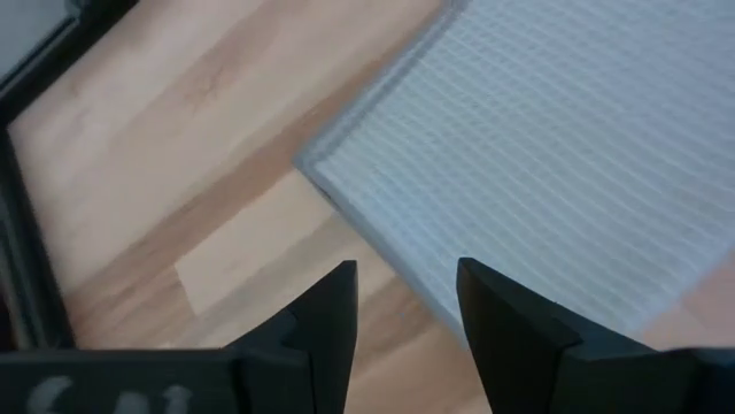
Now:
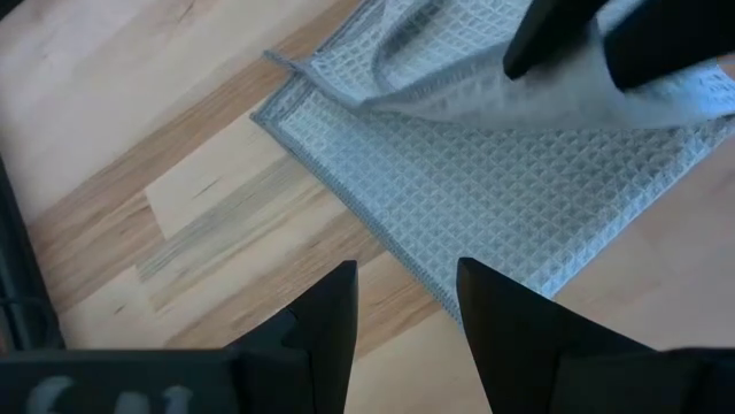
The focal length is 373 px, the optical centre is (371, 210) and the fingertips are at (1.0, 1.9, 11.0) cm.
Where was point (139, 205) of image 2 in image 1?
[170, 280]
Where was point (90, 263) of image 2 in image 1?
[125, 338]
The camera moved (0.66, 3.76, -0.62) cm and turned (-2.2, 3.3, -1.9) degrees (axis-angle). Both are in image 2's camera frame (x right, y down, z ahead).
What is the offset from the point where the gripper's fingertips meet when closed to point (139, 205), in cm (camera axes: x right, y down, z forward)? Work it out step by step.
Same point in image 1: (170, 280)
Lens distortion: small
With the camera's turn undone = (170, 280) rotated by (2.2, -3.3, 1.9) degrees = (141, 260)
Parallax in y = 260 − 205 = 55 px
Pixels from centre = 260 − 210 = 50 px
Depth = (focal length × move down − pixels from centre × move ahead) / parallax = (373 × 3.76 − 50 × (-0.62)) / 55 = (1402.48 − (-31)) / 55 = 1433.48 / 55 = 26.1 cm
Right of the camera = (x − centre x) × depth / focal length = (139 − 371) × 26.1 / 373 = -16.2 cm
Down from the camera = (y − centre y) × depth / focal length = (205 − 210) × 26.1 / 373 = -0.3 cm
Offset = (right, down, depth) − fingertips = (-16.2, -0.3, 26.1) − (1.0, 1.9, 11.0) = (-17.2, -2.2, 15.1) cm
Would closing now pinch that exact spot? no
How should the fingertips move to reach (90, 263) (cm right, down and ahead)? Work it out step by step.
Same point in image 1: (125, 338)
Lens distortion: small
With the camera's turn undone = (125, 338) rotated by (2.2, -3.3, 1.9) degrees = (92, 318)
Parallax in y = 318 − 263 = 55 px
Pixels from centre = 318 − 210 = 108 px
Depth = (focal length × move down − pixels from centre × move ahead) / parallax = (373 × 3.76 − 108 × (-0.62)) / 55 = (1402.48 − (-66.96)) / 55 = 1469.44 / 55 = 26.7 cm
Right of the camera ≈ -20.4 cm
Down from the camera ≈ 3.8 cm
Offset = (right, down, depth) − fingertips = (-20.4, 3.8, 26.7) − (1.0, 1.9, 11.0) = (-21.4, 1.9, 15.7) cm
Would closing now pinch that exact spot? no
